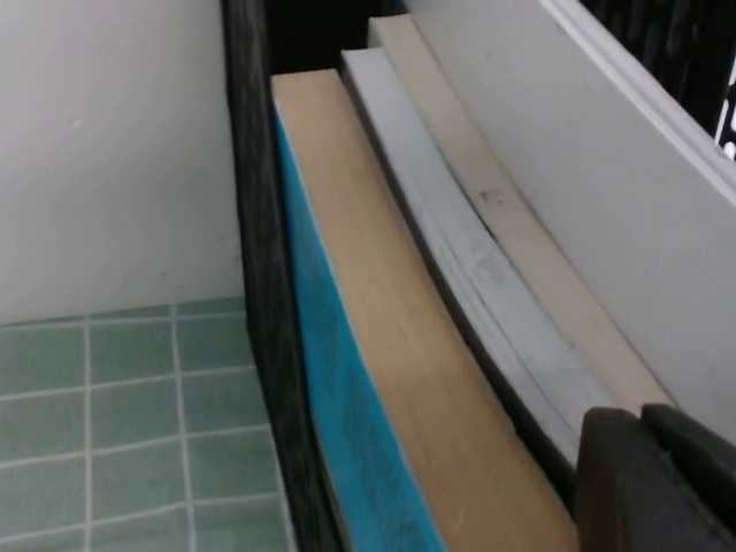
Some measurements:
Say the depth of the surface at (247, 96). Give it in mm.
around 260 mm
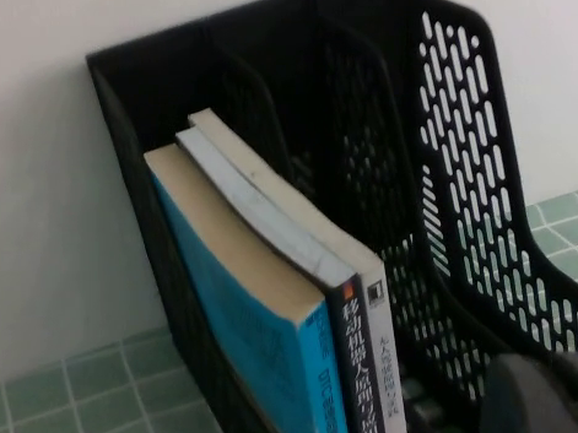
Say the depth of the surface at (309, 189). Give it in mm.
around 613 mm
